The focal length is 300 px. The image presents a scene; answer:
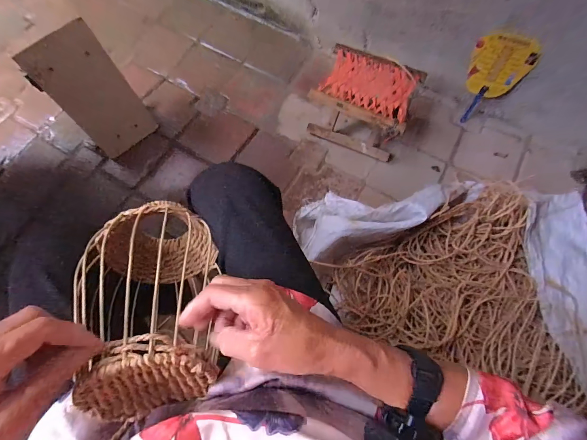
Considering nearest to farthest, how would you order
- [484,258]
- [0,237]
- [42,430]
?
1. [42,430]
2. [484,258]
3. [0,237]

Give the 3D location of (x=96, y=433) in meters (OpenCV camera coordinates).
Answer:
(-0.193, 0.209, 0.295)

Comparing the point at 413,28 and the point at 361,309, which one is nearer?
the point at 361,309

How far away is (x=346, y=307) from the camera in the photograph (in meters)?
0.79

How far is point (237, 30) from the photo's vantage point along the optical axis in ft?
3.83

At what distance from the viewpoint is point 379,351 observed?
25.5cm

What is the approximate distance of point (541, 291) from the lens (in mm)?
762

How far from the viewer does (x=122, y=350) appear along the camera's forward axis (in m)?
0.25

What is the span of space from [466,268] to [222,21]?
1.23m

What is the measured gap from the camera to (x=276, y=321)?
0.790 feet

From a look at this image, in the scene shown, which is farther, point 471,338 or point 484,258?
point 484,258

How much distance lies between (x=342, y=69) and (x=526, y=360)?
911mm

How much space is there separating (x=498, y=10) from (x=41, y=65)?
1164 mm

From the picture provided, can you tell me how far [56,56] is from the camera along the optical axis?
2.439 ft

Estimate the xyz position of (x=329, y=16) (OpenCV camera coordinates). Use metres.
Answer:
(0.123, -0.693, 1.024)

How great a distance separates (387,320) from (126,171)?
0.91 meters

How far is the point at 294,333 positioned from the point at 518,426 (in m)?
0.20

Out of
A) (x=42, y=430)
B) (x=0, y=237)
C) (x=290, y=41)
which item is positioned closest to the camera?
(x=42, y=430)

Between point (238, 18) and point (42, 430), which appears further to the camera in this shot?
point (238, 18)

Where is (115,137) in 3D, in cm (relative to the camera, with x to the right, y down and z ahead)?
(-56.0, -26.0, 94.7)

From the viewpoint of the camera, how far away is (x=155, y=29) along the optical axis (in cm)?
116.3

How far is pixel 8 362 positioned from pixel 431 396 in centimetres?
31.5

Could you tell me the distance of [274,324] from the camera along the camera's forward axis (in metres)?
0.24
